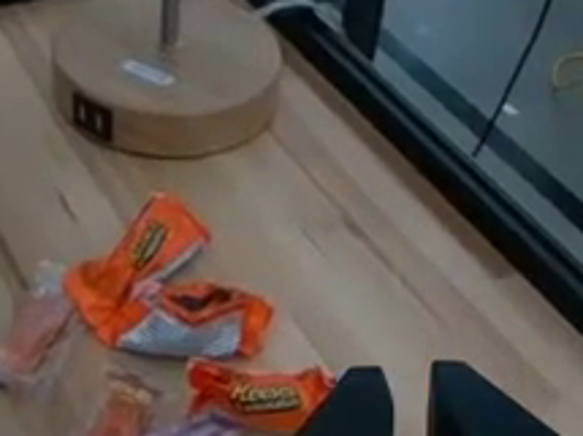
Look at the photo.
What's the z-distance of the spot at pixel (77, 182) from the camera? around 49.4 cm
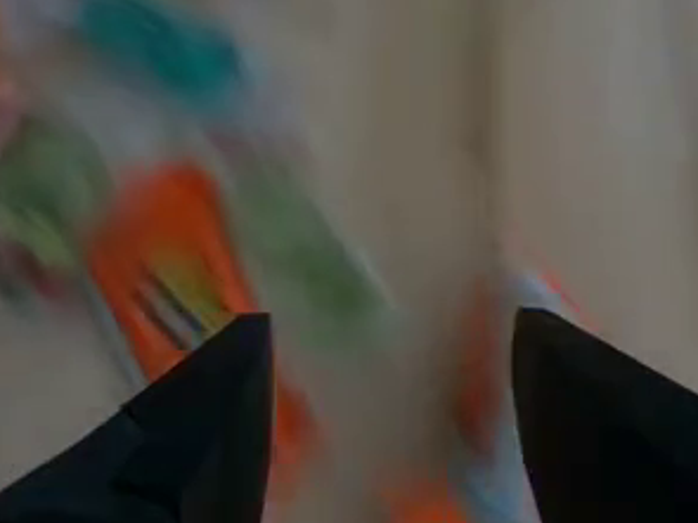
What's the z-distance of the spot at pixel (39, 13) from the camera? around 19.2 cm
